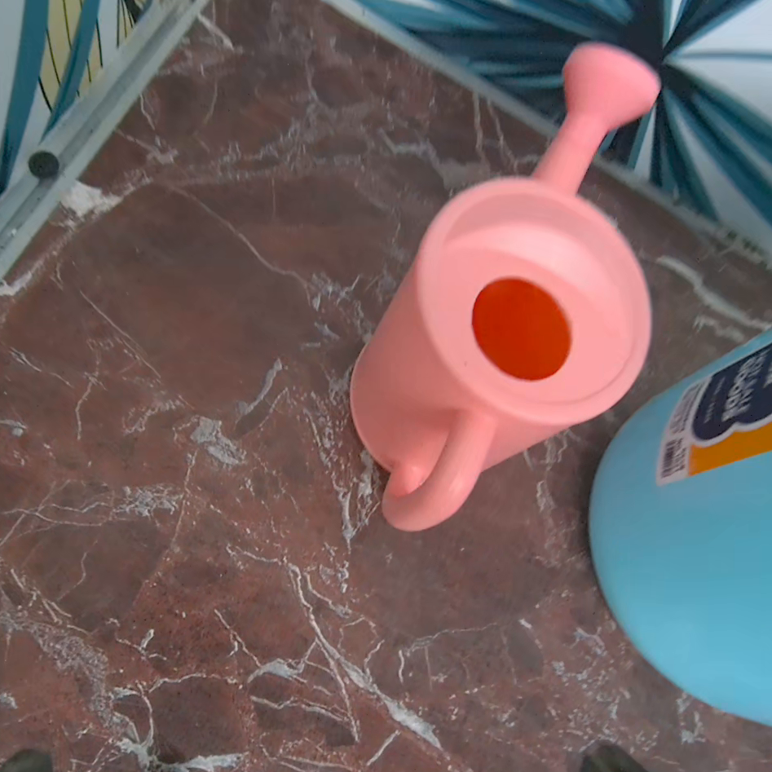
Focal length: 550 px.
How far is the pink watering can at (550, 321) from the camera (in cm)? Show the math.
Actual size ≈ 9.3 cm
Edges: (432, 221), (628, 387)
Apparent size = √((628 − 432)² + (387 − 221)²) = 257 px
Depth = focal length × actual size / apparent size = 550 × 9.3 / 257 = 19.9 cm
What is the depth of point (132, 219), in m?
0.315
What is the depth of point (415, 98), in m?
0.368
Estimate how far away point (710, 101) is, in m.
0.350
